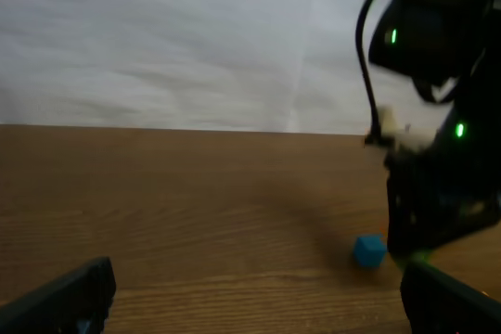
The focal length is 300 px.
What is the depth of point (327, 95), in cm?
66.1
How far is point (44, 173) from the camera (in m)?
0.429
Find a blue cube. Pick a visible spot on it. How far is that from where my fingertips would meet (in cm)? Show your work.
Where the fingertips would meet: pixel (254, 278), depth ≈ 9.6 cm
Blue cube: pixel (368, 249), depth ≈ 34.3 cm
Ahead = object depth − fingertip depth = 34.3 − 9.6 = 24.7 cm
Right of the fingertips ≈ 13.1 cm
Down from the fingertips ≈ 5.8 cm
Distance = √(ahead² + right² + down²) = √(24.7² + 13.1² + 5.8²) = 28.6 cm
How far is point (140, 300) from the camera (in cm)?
27.7
